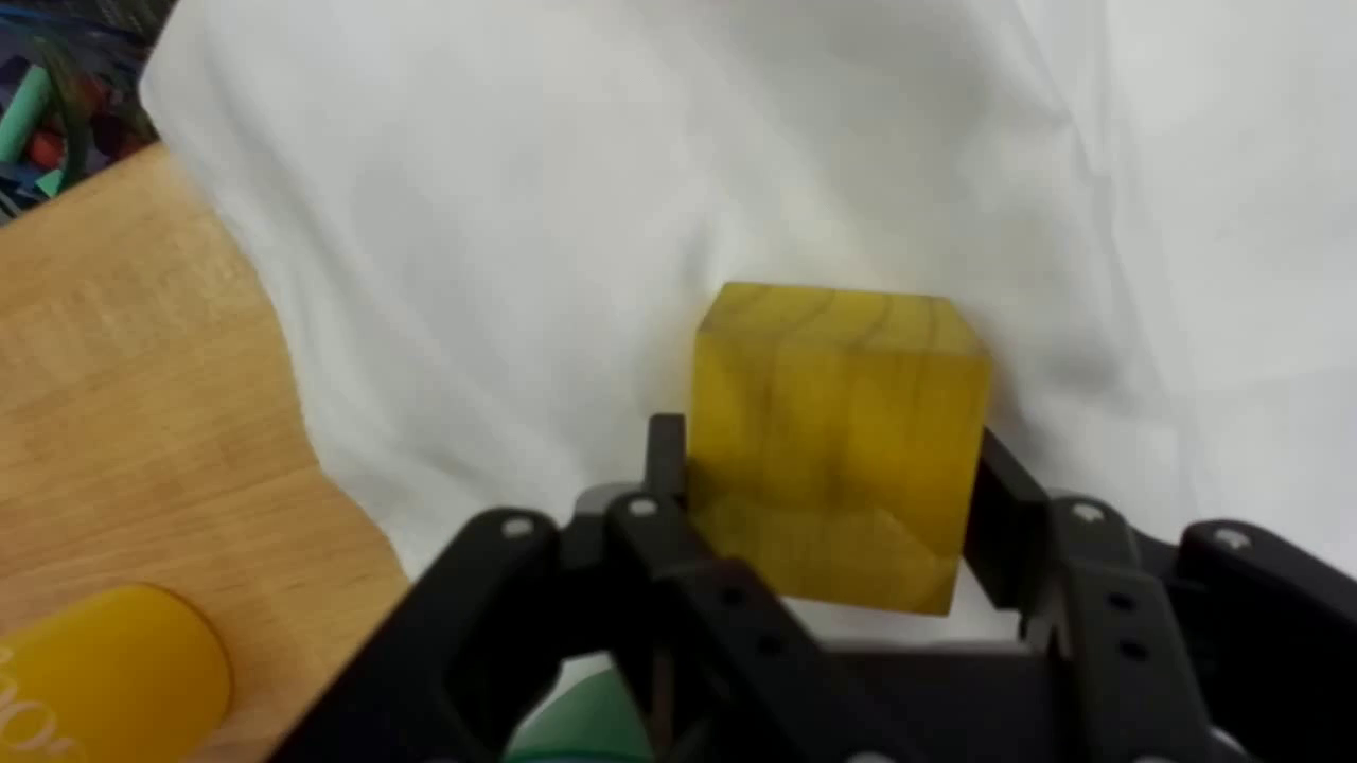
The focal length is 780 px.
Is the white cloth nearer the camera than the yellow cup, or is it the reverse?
The white cloth
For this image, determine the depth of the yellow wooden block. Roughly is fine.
141 millimetres
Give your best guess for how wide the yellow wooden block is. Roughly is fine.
53 millimetres
